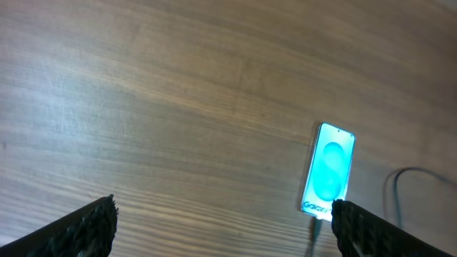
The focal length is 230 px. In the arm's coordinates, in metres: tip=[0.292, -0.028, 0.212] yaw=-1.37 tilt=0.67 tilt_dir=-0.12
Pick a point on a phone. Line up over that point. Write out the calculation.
Phone: pixel (325, 188)
Going straight down, the gripper lands at: (186, 182)
Gap right in the image ≈ 0.214 m
Gap up in the image ≈ -0.011 m
Image right, in the arm's axes = (cos(yaw), sin(yaw)) = (cos(-1.37), sin(-1.37)) = (0.199, -0.980)
Image up, in the arm's axes = (-sin(yaw), cos(yaw)) = (0.980, 0.199)
Move = gap right × image right + gap up × image up = 0.214 × (0.199, -0.980) + (-0.011) × (0.980, 0.199) = (0.032, -0.212) m
New position = tip + move = (0.292, -0.028) + (0.032, -0.212) = (0.324, -0.240) m
Distance to move = √(0.032² + (-0.212)²) = 0.214 m
Lined up before the move (within 0.02 m)? 0.214 ≥ 0.02, so no
